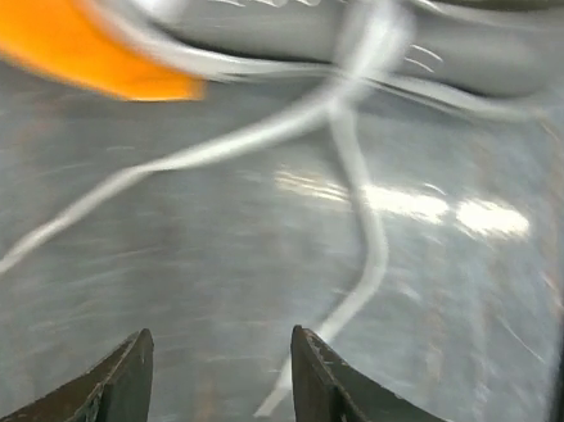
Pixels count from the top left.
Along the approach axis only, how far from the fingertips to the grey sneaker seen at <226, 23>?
0.160 m
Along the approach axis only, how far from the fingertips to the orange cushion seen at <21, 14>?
0.176 m
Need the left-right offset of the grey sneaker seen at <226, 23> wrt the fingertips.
0.002 m to the right
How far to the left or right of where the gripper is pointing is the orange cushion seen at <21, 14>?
0.099 m to the left
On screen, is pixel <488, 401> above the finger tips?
no
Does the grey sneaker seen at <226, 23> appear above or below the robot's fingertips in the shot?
above
